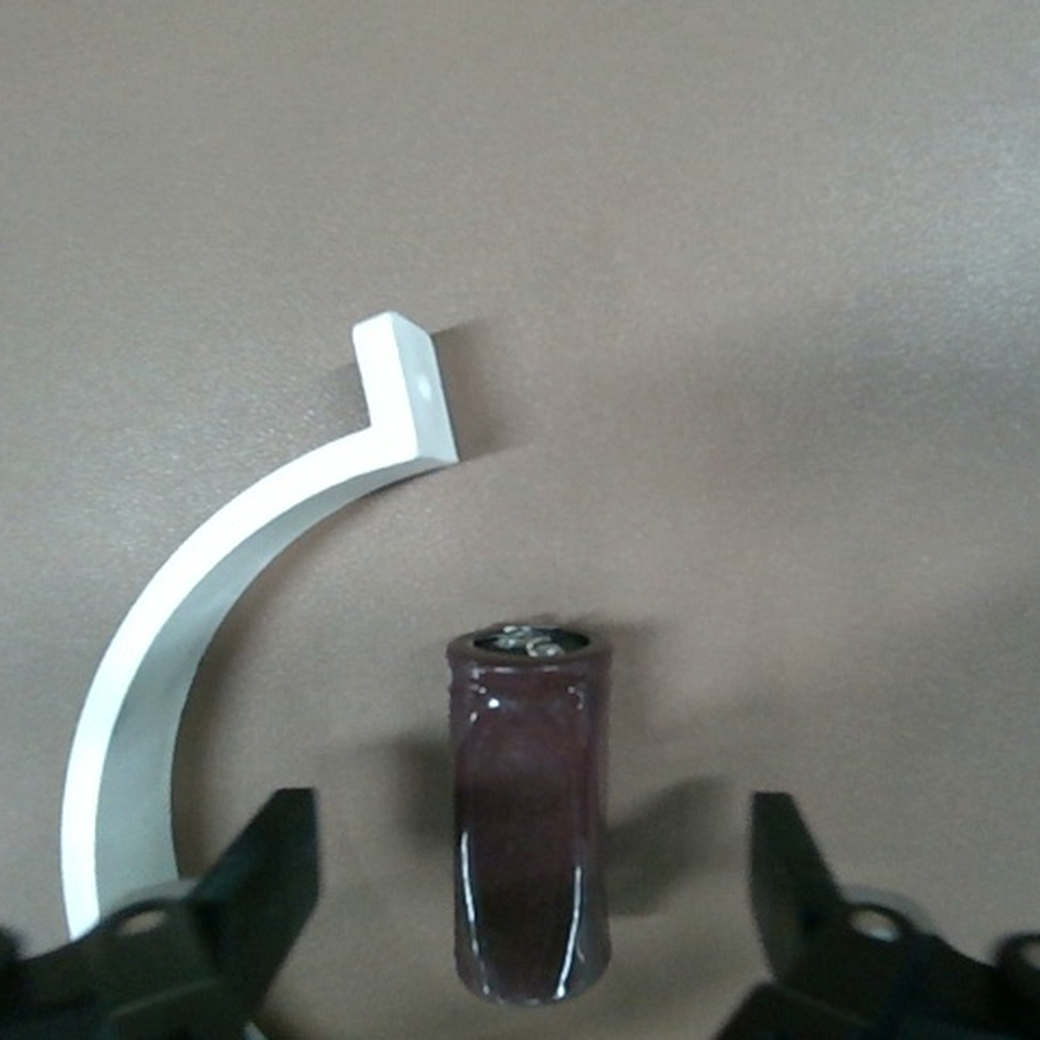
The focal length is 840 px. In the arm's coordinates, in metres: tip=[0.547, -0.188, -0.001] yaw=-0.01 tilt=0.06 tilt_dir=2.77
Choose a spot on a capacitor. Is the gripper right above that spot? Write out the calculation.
Capacitor: at (529, 807)
Going straight down, the gripper lands at: (532, 846)
Offset right in the image ~ 0.002 m
Offset up in the image ~ 0.016 m
Image right, in the arm's axes = (cos(yaw), sin(yaw)) = (cos(-0.01), sin(-0.01)) = (1.000, -0.010)
Image up, in the arm's axes = (-sin(yaw), cos(yaw)) = (0.010, 1.000)
Move = offset right * image right + offset up * image up = 0.002 * (1.000, -0.010) + 0.016 * (0.010, 1.000) = (0.002, 0.016) m
Goal = tip + move = (0.547, -0.188) + (0.002, 0.016) = (0.549, -0.172) m
Length of the move = sqrt(0.002**2 + 0.016**2) = 0.016 m
Lined up (within 0.02 m)? 0.016 < 0.02, so yes
